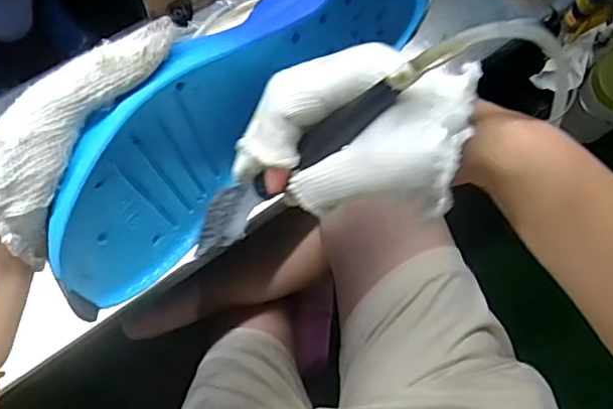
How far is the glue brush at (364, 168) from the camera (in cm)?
28.1
